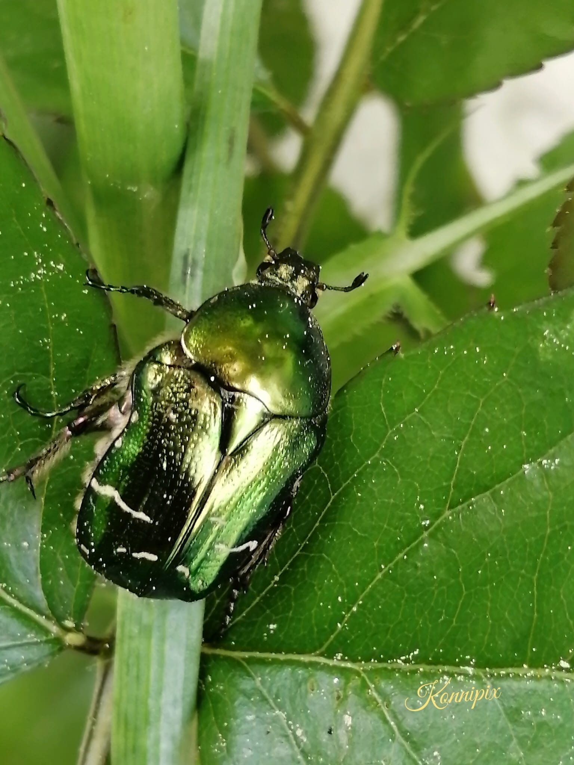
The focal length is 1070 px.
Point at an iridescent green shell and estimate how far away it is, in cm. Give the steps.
Position in the image: (210, 447)
Edge pixels: (129, 589), (292, 297)
Apparent size = sqrt((292 - 129)^2 + (589 - 297)^2) = 334 px
Actual size ≈ 1.6 cm
Distance from the camera = focal length * actual size / apparent size = 1070 * 1.6 / 334 = 5.1 cm
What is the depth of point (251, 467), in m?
0.050
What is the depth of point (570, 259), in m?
0.051
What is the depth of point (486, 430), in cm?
4.7
